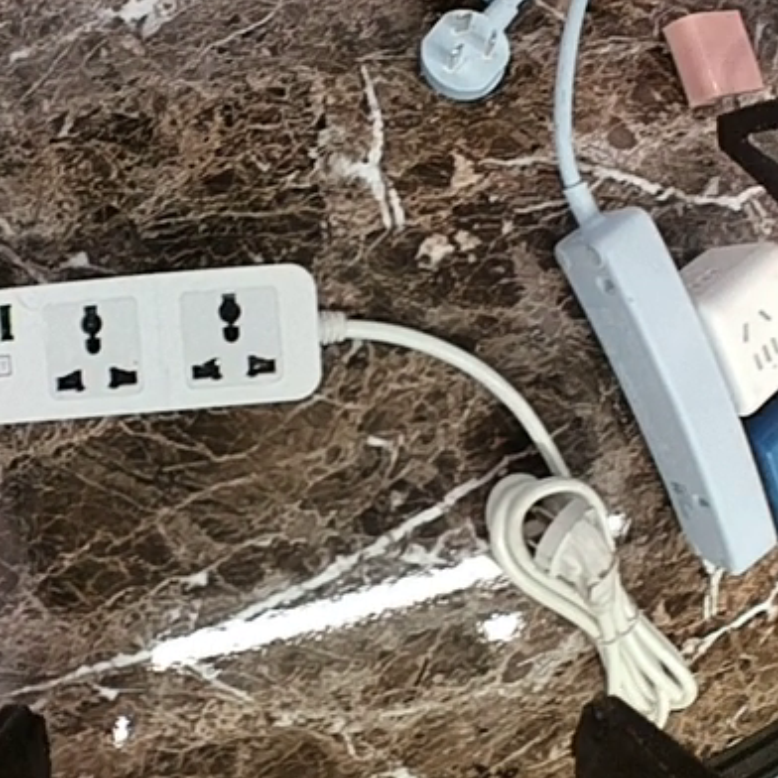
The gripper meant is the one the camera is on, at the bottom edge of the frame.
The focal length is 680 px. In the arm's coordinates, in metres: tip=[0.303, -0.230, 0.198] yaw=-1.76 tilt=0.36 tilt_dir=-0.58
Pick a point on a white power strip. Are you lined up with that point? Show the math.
White power strip: pixel (209, 336)
Spot straight below the gripper: (250, 484)
Error right in the picture ≈ -0.015 m
Error up in the picture ≈ 0.060 m
Picture right, in the arm's axes = (cos(yaw), sin(yaw)) = (cos(-1.76), sin(-1.76)) = (-0.188, -0.982)
Picture up, in the arm's axes = (-sin(yaw), cos(yaw)) = (0.982, -0.188)
Move = error right × picture right + error up × picture up = -0.015 × (-0.188, -0.982) + 0.060 × (0.982, -0.188) = (0.062, 0.003) m
Target = tip + move = (0.303, -0.230) + (0.062, 0.003) = (0.365, -0.227) m
Distance to move = √(0.062² + 0.003²) = 0.062 m
Lined up (within 0.02 m)? 0.062 ≥ 0.02, so no
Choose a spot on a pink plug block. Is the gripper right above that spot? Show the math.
Pink plug block: pixel (711, 48)
Spot straight below the gripper: (250, 484)
Error right in the picture ≈ 0.215 m
Error up in the picture ≈ 0.197 m
Picture right, in the arm's axes = (cos(yaw), sin(yaw)) = (cos(-1.76), sin(-1.76)) = (-0.188, -0.982)
Picture up, in the arm's axes = (-sin(yaw), cos(yaw)) = (0.982, -0.188)
Move = error right × picture right + error up × picture up = 0.215 × (-0.188, -0.982) + 0.197 × (0.982, -0.188) = (0.153, -0.248) m
Target = tip + move = (0.303, -0.230) + (0.153, -0.248) = (0.456, -0.478) m
Distance to move = √(0.153² + (-0.248)²) = 0.291 m
Lined up (within 0.02 m)? 0.291 ≥ 0.02, so no
